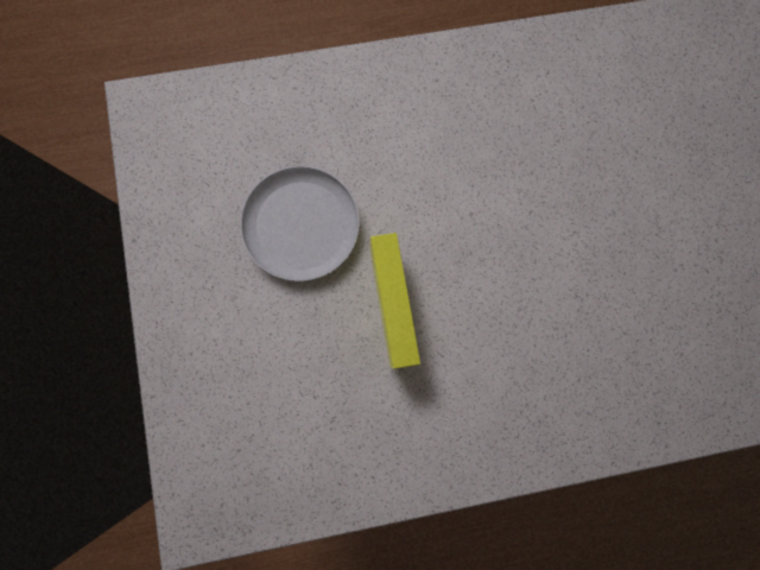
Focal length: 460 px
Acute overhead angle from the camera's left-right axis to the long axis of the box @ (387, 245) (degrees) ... 80
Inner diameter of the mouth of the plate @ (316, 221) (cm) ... 13.9
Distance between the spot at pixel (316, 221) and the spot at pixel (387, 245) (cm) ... 11.4
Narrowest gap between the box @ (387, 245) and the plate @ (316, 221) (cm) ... 1.8
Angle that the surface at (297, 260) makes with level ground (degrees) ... 0
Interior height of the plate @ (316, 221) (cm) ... 1.5
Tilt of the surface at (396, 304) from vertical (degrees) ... 90
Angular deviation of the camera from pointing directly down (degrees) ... 8
